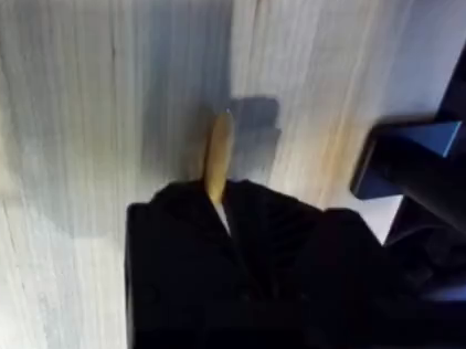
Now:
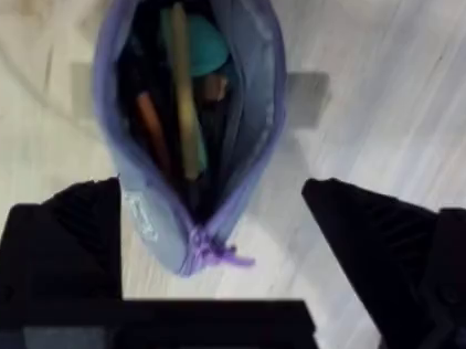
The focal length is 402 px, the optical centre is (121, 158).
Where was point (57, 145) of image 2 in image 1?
out of view
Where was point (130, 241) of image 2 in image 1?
out of view
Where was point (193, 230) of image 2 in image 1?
out of view
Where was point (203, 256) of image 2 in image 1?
out of view
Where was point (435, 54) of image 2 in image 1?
[100, 51]
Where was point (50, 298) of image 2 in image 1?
on the gripper
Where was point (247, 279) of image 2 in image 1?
out of view
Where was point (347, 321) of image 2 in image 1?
out of view
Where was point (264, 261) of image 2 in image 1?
out of view
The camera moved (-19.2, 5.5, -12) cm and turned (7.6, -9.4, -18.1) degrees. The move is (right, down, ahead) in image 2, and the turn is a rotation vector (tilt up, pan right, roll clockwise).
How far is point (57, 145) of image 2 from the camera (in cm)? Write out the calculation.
Same point in image 1: out of view, so can't triangulate
Estimated depth ≈ 33.3 cm
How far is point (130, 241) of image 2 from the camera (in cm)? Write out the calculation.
Same point in image 1: out of view, so can't triangulate
Estimated depth ≈ 36.7 cm
